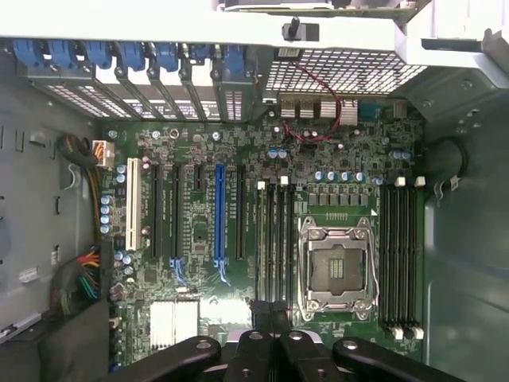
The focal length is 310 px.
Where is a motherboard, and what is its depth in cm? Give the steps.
Location: (225, 216)
Endpoints: (104, 236), (422, 230)
Span in pixels = √((422 − 104)² + (236 − 230)²) = 318 px
True span ≈ 32.1 cm
Depth = focal length × true span / span in pixels = 310 × 32.1 / 318 = 31.3 cm
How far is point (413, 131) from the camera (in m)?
0.32
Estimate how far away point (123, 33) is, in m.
0.16
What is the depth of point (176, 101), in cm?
25.0
